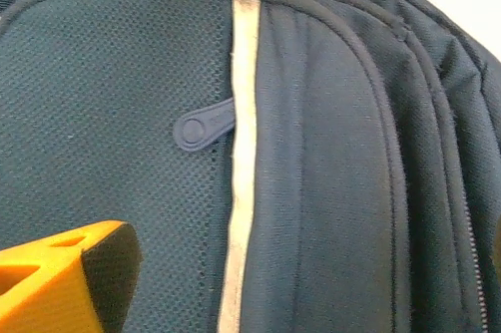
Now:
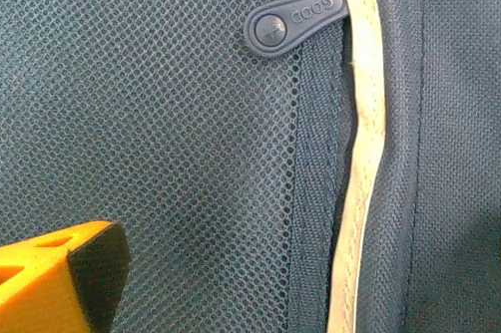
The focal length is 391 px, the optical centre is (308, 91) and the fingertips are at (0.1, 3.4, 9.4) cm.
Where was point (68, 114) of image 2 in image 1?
[32, 197]
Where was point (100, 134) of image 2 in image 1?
[59, 212]
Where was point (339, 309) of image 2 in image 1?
out of view
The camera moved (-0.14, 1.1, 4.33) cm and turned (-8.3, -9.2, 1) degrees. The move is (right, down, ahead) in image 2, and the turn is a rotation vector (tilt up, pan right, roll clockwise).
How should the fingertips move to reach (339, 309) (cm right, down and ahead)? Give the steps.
In image 1: out of view, so can't triangulate
Depth ≈ 9.2 cm
Right of the camera = (x - centre x) * depth / focal length = (339 - 308) * 9.2 / 391 = 0.7 cm
Down from the camera = (y - centre y) * depth / focal length = (309 - 91) * 9.2 / 391 = 5.1 cm
From the fingertips = (right, down, depth) - fingertips = (0.7, 5.1, 9.2) - (0.1, 3.4, 9.4) = (0.6, 1.7, -0.2) cm
Between the fingers? maybe
